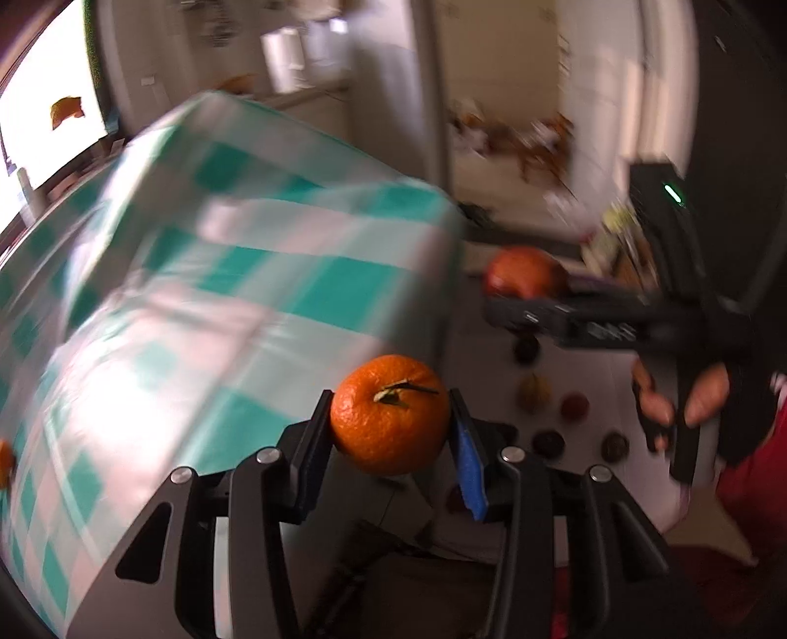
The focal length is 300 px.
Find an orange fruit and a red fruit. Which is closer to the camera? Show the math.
Orange fruit: pixel (389, 409), depth ≈ 9.3 cm
Red fruit: pixel (520, 271), depth ≈ 17.2 cm
Compare the depths: 9.3 < 17.2
Closer to the camera: orange fruit
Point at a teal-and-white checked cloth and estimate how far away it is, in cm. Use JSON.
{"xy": [184, 307], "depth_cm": 19.6}
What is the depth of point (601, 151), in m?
1.13
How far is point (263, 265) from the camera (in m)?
0.21
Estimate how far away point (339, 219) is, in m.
0.23
